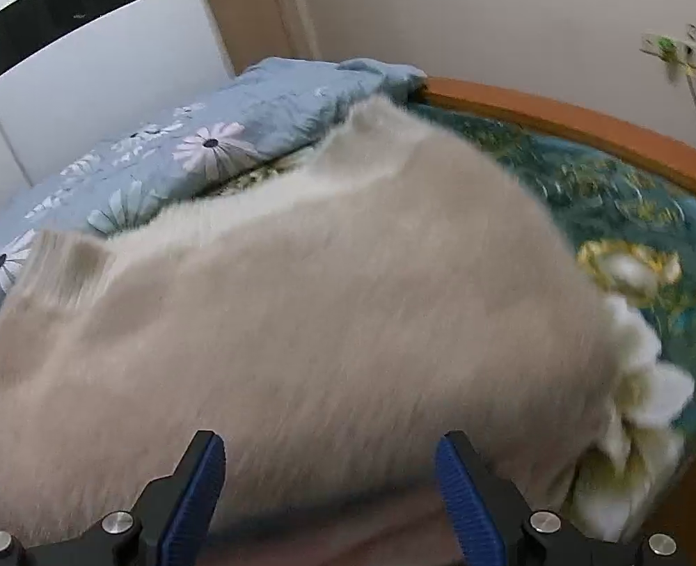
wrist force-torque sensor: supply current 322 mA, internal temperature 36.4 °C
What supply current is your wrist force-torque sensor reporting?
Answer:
322 mA
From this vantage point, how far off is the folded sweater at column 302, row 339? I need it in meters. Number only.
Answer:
0.154
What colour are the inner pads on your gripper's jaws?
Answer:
The pads are dark blue.
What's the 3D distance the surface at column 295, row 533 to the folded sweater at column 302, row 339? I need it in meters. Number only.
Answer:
0.110
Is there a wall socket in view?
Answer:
Yes, at the upper right.
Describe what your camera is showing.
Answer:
A fuzzy knitted garment is in front of the gripper's two jaws, over a bed with flowery bedding, with a pale wall behind.
